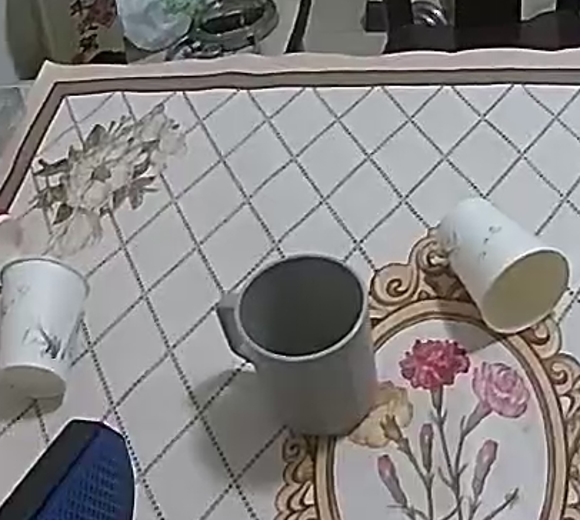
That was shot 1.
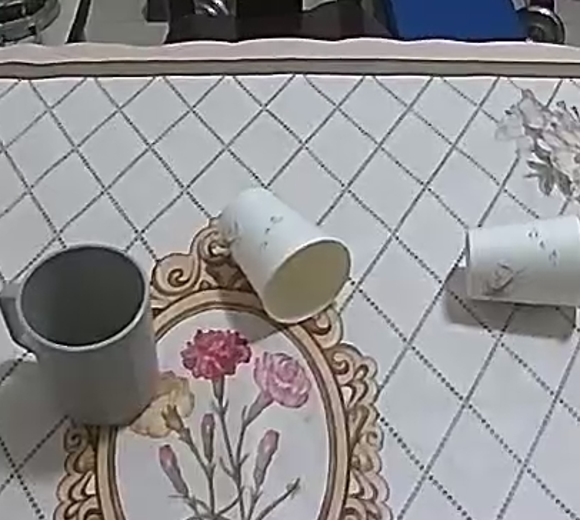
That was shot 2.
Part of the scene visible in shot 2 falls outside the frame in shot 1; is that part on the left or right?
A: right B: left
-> A: right
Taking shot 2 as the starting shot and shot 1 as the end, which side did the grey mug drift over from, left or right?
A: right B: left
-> B: left
